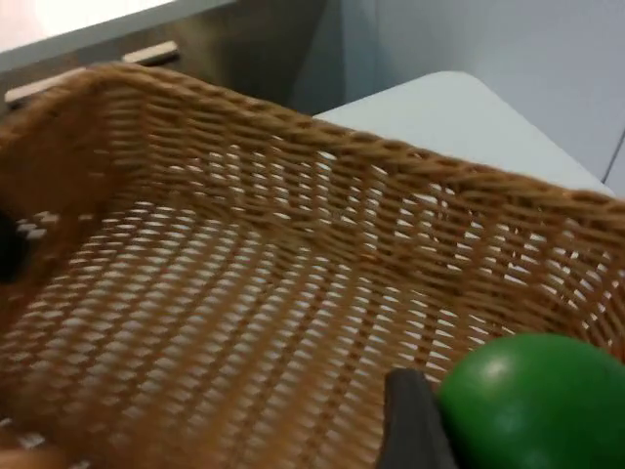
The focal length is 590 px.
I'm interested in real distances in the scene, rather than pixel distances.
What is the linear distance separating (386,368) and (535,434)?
227 millimetres

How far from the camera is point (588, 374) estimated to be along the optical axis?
0.358ft

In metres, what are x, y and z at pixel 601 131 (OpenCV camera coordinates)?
(0.240, -0.100, 0.498)

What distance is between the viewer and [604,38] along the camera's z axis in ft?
1.50

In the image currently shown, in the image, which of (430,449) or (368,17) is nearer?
(430,449)

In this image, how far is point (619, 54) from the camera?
45.1cm

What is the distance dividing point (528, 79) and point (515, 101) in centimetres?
3.1

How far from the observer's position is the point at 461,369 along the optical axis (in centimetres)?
12.1

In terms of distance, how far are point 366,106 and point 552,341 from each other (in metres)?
0.53

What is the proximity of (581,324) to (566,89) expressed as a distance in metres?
0.28

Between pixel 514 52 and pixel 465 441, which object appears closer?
pixel 465 441

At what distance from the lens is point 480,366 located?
0.385 feet

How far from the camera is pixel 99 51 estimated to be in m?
0.68

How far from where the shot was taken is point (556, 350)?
11.5 cm

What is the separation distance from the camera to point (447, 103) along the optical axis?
612 millimetres

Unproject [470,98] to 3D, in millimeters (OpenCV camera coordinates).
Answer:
(163, -158, 615)

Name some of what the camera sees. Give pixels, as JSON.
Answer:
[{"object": "basket", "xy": [244, 292]}]

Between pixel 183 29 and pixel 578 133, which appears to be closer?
pixel 578 133
